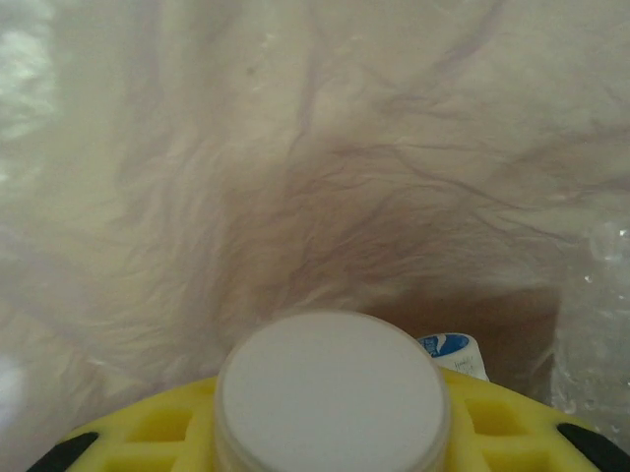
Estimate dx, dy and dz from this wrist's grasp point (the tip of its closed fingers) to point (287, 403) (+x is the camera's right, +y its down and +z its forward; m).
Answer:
(-0.006, -0.011, -0.035)

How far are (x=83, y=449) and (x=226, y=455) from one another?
0.071ft

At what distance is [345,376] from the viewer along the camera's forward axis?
0.06m

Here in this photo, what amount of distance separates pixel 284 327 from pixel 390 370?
2.0 centimetres

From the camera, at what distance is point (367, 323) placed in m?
0.07

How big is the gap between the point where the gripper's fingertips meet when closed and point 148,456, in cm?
4.6

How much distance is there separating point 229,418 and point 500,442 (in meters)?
0.04

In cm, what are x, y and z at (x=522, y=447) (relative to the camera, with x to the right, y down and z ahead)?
(3.0, 3.1, 5.6)

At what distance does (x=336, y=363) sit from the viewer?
0.210ft

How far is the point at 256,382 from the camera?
0.06m

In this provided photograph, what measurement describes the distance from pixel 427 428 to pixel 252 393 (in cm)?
2.7

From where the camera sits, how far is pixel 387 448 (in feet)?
0.18

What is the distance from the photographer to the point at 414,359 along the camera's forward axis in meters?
0.07

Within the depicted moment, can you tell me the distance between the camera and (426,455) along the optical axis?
5.7 cm

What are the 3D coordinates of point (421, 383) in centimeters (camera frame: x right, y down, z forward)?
(1.7, 2.4, 6.2)

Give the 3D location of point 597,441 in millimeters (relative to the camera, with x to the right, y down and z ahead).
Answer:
(42, 31, 57)

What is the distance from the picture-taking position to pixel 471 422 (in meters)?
0.06

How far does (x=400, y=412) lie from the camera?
2.29 inches

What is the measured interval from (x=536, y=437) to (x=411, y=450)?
20mm
